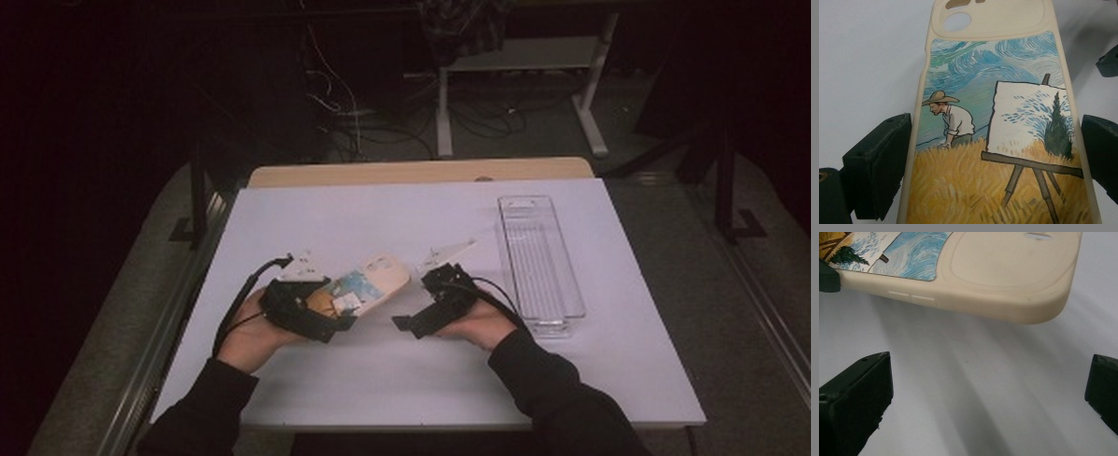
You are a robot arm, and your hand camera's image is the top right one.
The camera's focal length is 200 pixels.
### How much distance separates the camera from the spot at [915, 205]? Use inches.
approximately 2.9 inches

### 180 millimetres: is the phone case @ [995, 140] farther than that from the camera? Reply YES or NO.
NO

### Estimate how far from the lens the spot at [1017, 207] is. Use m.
approximately 0.068 metres

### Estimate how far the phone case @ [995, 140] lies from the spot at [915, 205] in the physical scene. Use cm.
approximately 3.7 centimetres

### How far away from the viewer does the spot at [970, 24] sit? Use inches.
approximately 4.3 inches

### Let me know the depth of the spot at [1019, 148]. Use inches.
approximately 3.0 inches

